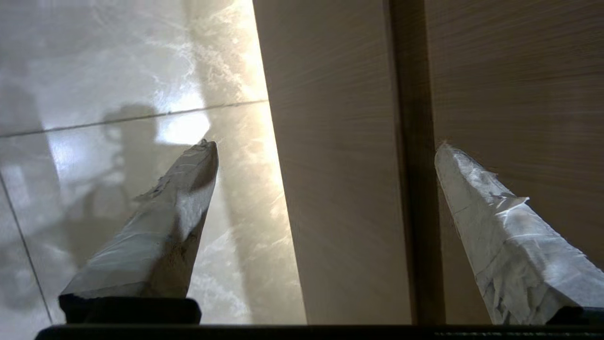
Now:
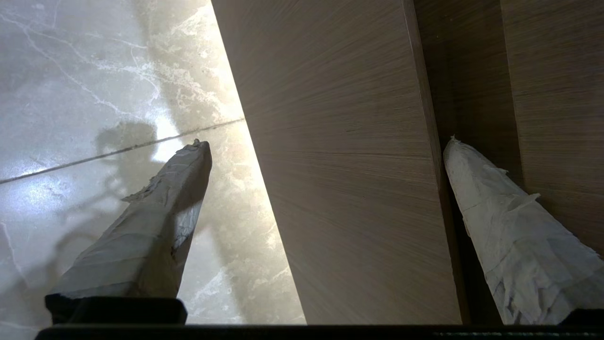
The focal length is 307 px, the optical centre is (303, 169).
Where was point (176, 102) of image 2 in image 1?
[207, 79]
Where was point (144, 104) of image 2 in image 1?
[180, 77]
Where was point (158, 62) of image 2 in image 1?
[195, 43]
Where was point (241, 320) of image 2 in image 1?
[241, 277]
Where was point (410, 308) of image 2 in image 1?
[378, 225]
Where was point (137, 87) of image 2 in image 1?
[176, 62]
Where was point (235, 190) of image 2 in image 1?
[248, 162]
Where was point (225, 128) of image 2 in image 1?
[246, 107]
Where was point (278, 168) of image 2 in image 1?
[294, 134]
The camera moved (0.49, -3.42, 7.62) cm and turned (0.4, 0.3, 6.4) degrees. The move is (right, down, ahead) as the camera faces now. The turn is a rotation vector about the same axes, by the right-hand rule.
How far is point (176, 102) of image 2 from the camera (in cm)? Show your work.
In image 1: (207, 79)
Lens distortion: small
Corrected for the turn = (207, 79) rotated by (-0.4, -0.3, -6.4) degrees = (196, 93)
Disparity in x = 196 - 176 = 20 px
Pixels from centre = 196 - 303 = -107 px
Depth = (focal length × move right - pixels from centre × move ahead) / disparity = (307 × 0.49 - (-107) × 7.62) / 20 = (150.43 - (-815.34)) / 20 = 965.77 / 20 = 48.3 cm
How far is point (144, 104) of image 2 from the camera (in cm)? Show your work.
In image 1: (180, 77)
Lens distortion: small
Corrected for the turn = (180, 77) rotated by (-0.4, -0.3, -6.4) degrees = (169, 93)
Disparity in x = 169 - 144 = 25 px
Pixels from centre = 169 - 303 = -134 px
Depth = (focal length × move right - pixels from centre × move ahead) / disparity = (307 × 0.49 - (-134) × 7.62) / 25 = (150.43 - (-1021.08)) / 25 = 1171.51 / 25 = 46.9 cm
